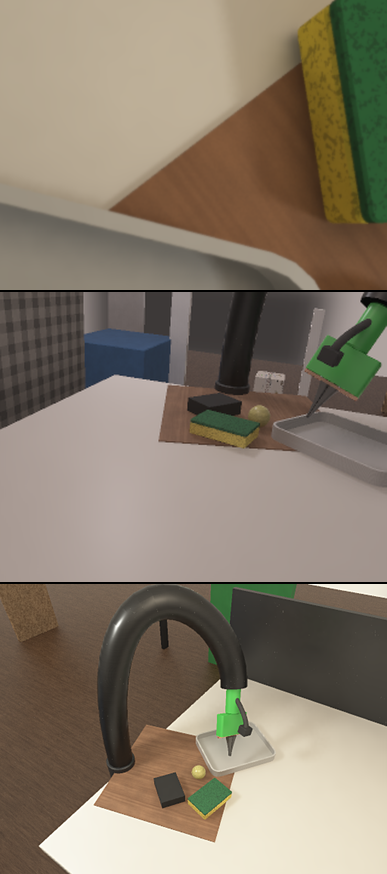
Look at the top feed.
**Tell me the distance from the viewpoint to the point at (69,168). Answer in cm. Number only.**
15.3

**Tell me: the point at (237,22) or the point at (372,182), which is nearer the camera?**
point at (372,182)

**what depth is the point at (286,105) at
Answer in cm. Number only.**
17.5

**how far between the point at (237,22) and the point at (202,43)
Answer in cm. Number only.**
1.6

